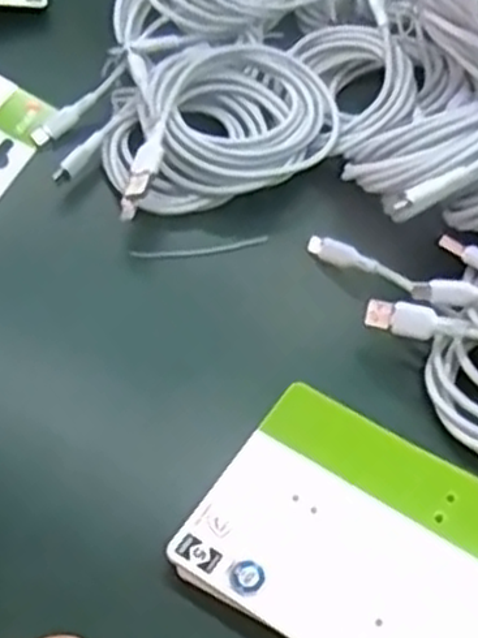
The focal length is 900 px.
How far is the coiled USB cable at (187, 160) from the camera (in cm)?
47.3
